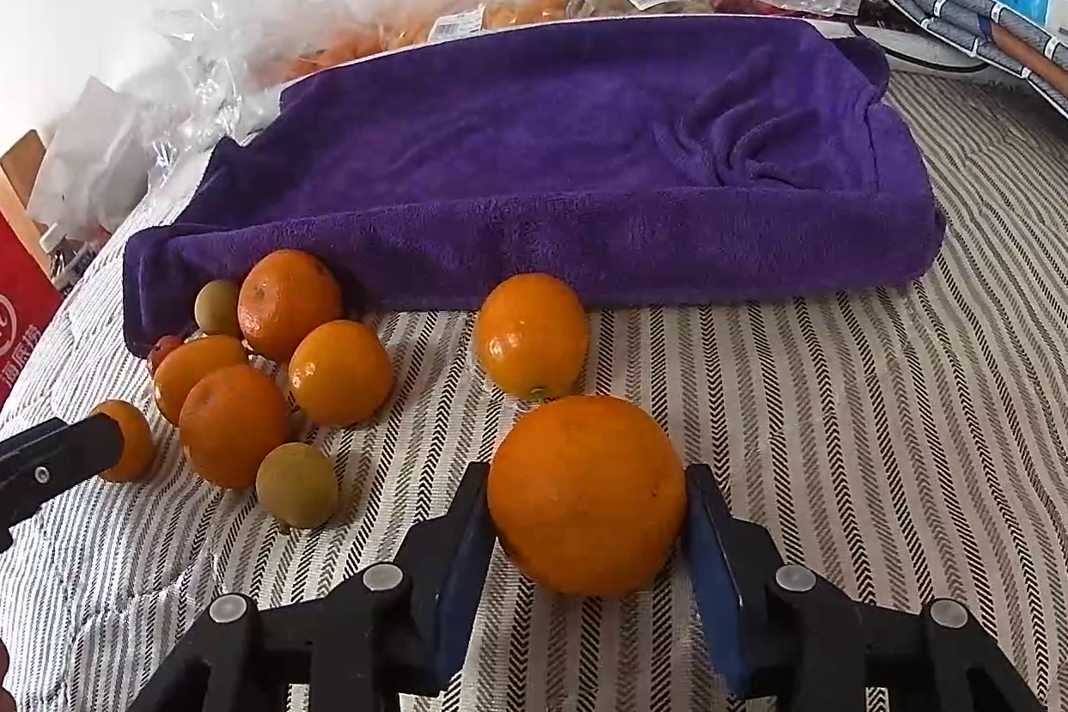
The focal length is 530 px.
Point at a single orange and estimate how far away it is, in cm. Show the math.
Position in the image: (530, 337)
Opposite edges: (472, 337), (588, 337)
Span in the image = 588 - 472 = 116 px
Actual span: about 3.2 cm
Depth = focal length * actual span / span in the image = 530 * 3.2 / 116 = 14.6 cm
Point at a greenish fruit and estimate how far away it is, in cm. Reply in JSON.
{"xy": [296, 483], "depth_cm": 12.5}
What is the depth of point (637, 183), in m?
0.209
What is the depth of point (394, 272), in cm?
17.4
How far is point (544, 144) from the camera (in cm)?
24.1
